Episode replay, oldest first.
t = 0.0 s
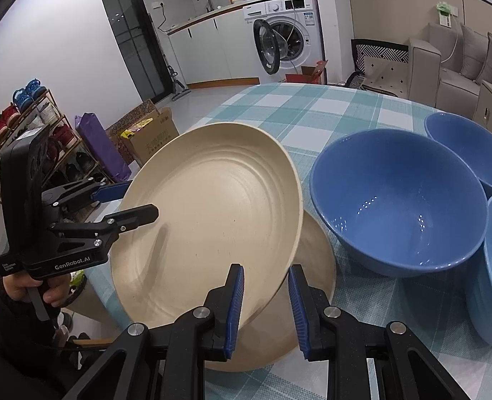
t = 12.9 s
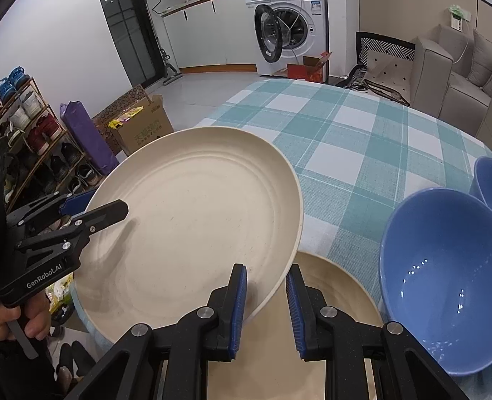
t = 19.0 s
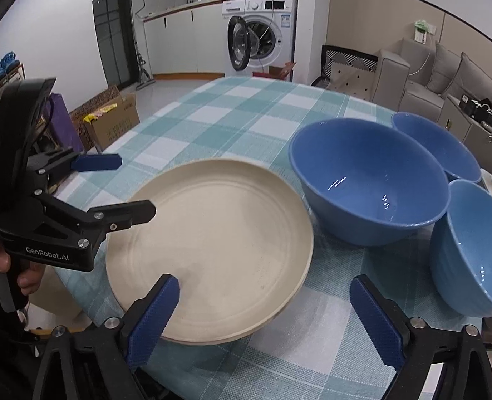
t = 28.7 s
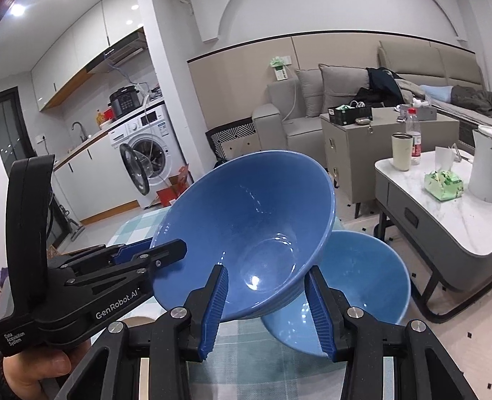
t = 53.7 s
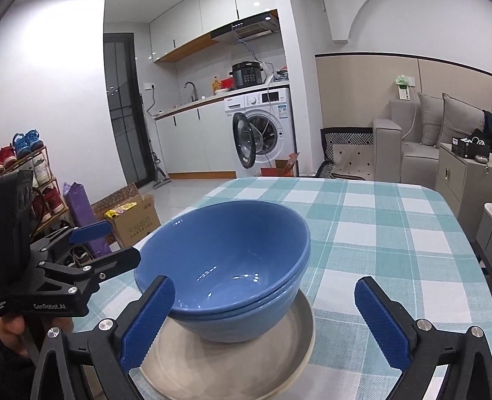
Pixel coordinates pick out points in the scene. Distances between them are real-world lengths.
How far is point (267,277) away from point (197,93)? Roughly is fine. About 297 cm.
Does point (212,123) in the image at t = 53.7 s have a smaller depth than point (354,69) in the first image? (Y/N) N.
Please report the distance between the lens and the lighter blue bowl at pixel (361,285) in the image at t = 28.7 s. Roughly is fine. About 23 cm.
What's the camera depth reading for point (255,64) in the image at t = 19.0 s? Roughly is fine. About 157 cm.
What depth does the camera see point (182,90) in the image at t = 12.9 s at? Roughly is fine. About 190 cm.
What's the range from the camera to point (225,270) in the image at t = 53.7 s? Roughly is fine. About 26 cm.
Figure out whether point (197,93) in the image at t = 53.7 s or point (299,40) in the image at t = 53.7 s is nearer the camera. Point (299,40) in the image at t = 53.7 s.
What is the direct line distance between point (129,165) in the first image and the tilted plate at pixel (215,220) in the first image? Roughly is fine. About 162 cm.
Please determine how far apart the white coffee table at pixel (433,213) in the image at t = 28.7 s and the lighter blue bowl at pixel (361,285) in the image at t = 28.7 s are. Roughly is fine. About 42 cm.
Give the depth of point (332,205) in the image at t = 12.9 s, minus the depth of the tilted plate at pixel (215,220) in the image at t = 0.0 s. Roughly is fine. 7 cm.
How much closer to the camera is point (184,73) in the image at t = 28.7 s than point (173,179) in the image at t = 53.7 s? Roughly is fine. 111 cm.
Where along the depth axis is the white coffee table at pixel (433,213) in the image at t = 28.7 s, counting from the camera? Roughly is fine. About 44 cm.
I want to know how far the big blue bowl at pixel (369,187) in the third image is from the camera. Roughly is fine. About 24 cm.
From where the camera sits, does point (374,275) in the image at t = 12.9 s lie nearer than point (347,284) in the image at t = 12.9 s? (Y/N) N.
